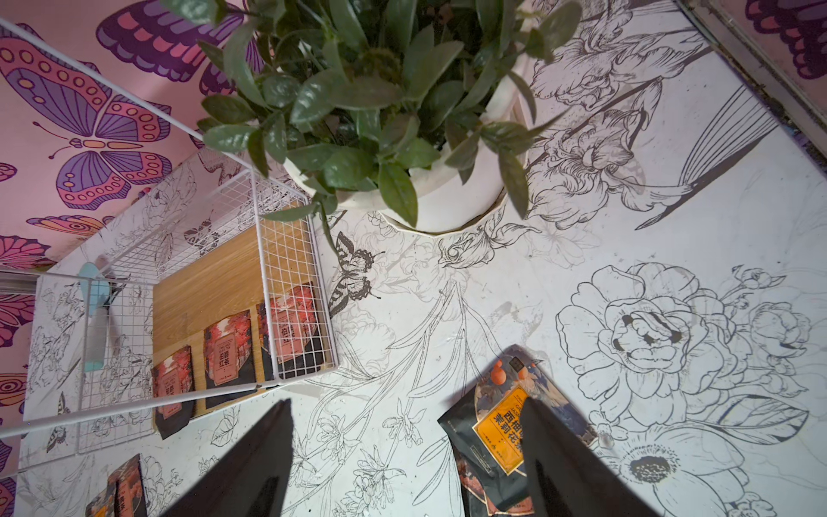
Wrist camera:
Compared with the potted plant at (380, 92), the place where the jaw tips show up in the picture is lower.
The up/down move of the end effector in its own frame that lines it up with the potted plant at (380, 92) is 8.9 cm up.
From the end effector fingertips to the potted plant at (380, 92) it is 10.6 cm.
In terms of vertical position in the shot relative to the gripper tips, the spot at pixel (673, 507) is further down.
